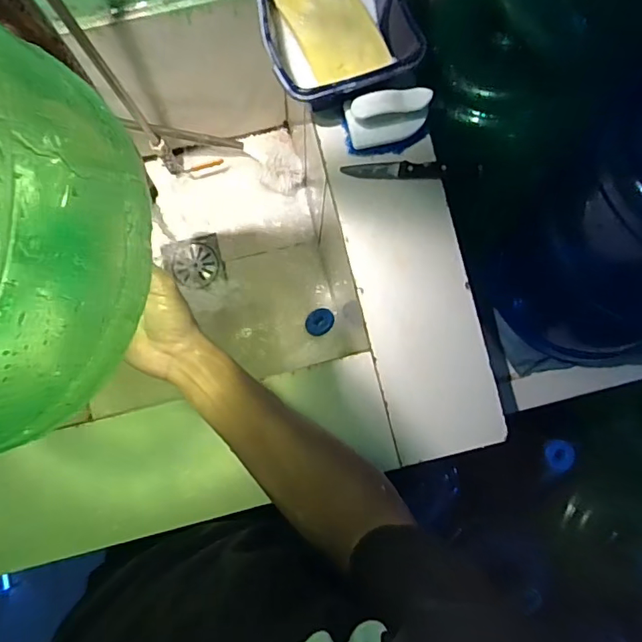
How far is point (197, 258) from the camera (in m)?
0.960
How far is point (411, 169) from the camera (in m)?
0.596
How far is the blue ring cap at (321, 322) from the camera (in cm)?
93.4
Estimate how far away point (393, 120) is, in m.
0.556
